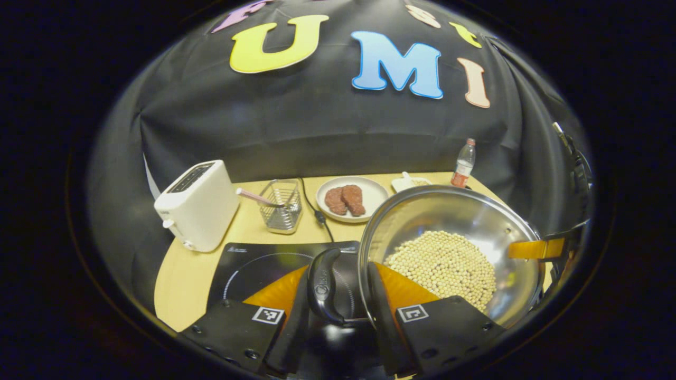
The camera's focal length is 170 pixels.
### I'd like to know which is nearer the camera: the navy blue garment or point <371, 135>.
I can't answer that: there isn't a navy blue garment in the photo.

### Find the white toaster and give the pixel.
<198, 206>

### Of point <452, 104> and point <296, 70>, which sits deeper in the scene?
point <452, 104>

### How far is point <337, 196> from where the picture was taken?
Its depth is about 0.515 metres.

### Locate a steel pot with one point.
<475, 216>

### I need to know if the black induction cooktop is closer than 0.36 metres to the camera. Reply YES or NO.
YES.

